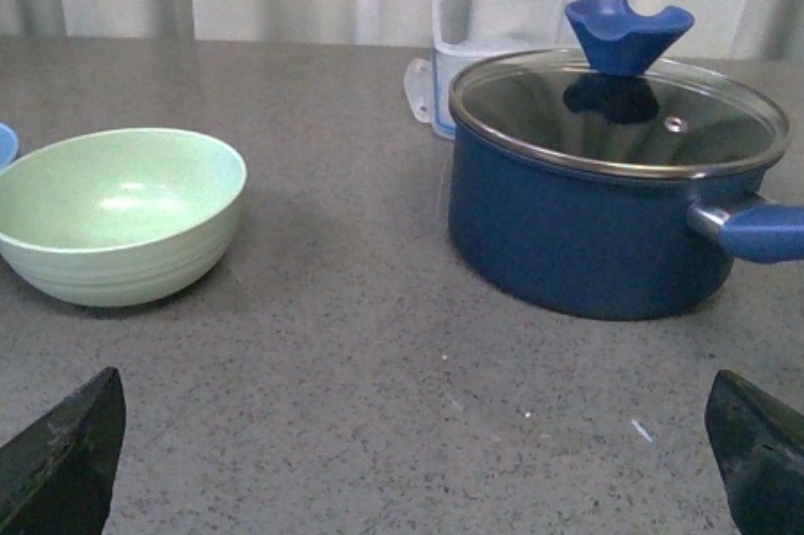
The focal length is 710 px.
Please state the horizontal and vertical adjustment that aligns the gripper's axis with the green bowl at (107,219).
Go 15.2 centimeters to the left and 13.9 centimeters down.
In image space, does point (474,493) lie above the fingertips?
No.
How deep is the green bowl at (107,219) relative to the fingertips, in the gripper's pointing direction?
Something like 29.6 centimeters.
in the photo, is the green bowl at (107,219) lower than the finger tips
No.
